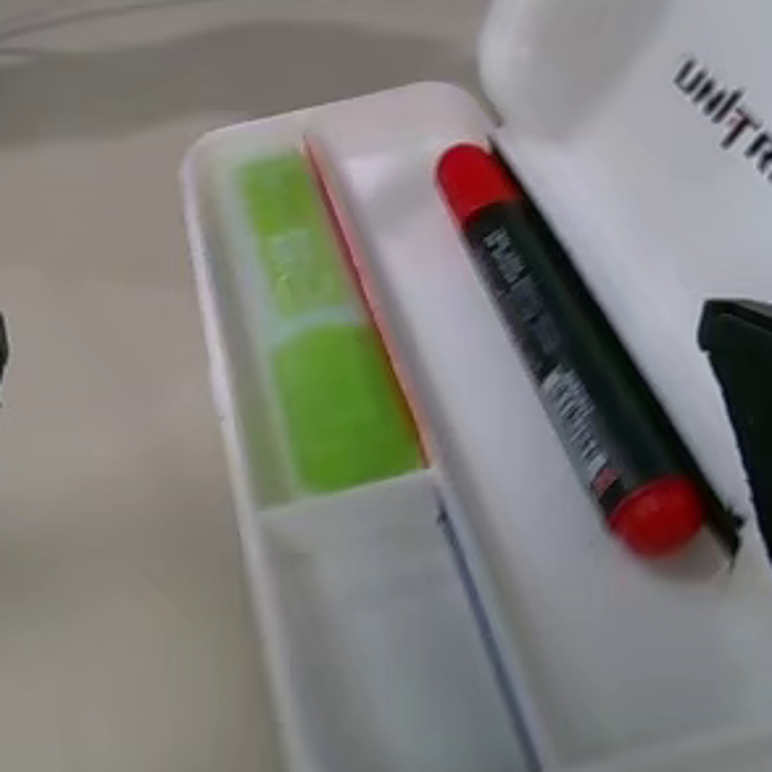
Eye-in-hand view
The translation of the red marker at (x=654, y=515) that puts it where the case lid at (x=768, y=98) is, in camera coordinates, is 1.0 inches right, 3.0 inches up and 0.3 inches forward.
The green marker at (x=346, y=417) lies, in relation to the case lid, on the left side of it in the image.
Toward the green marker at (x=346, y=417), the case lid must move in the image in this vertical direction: down.
